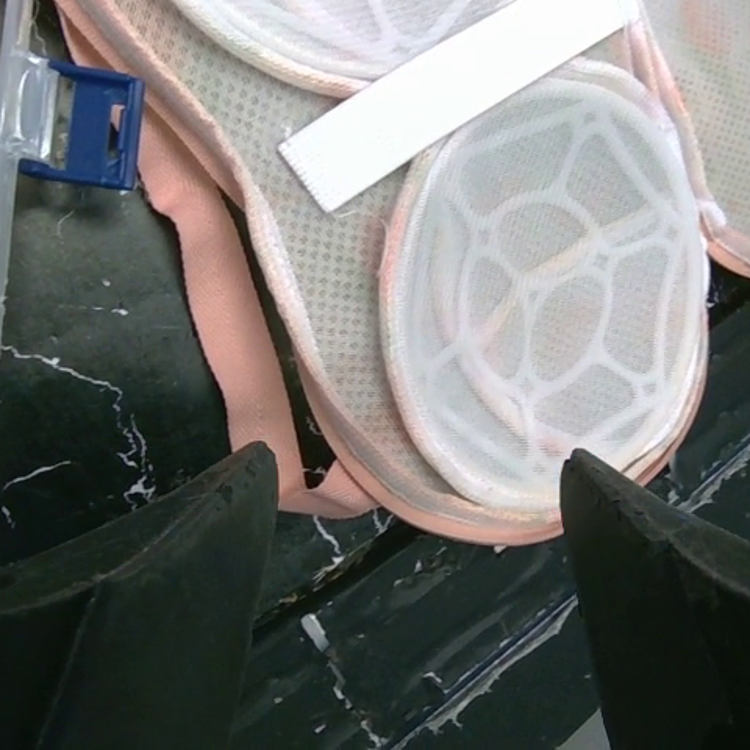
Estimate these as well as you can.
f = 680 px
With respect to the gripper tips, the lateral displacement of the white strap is 0.011 m right.
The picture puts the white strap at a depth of 0.191 m.
